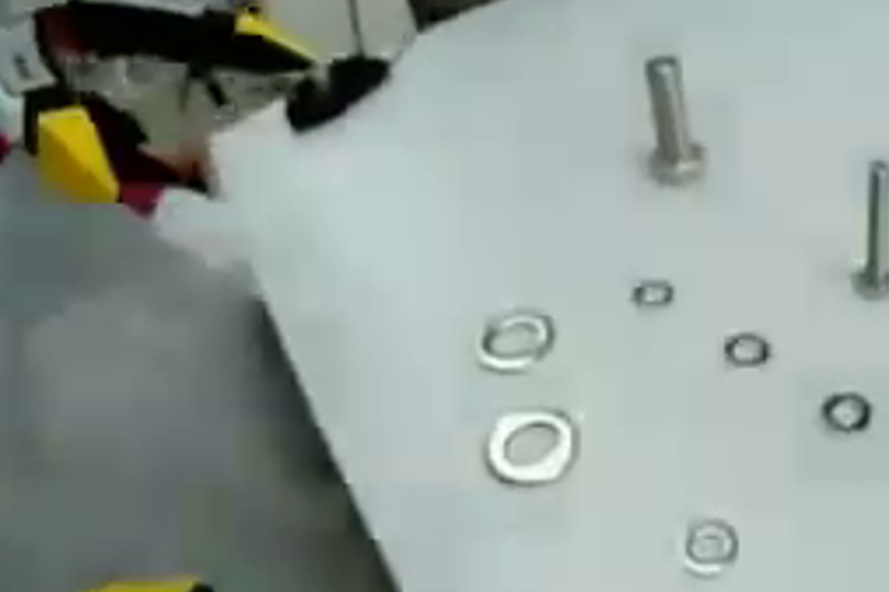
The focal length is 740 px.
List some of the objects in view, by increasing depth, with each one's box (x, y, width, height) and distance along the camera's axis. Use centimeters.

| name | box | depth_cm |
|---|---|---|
| metal washer | [682, 518, 56, 60] | 21.0 |
| metal washer | [819, 392, 56, 42] | 23.4 |
| metal washer | [486, 410, 92, 77] | 25.5 |
| metal washer | [476, 308, 80, 67] | 31.0 |
| metal bolt | [644, 56, 60, 130] | 37.5 |

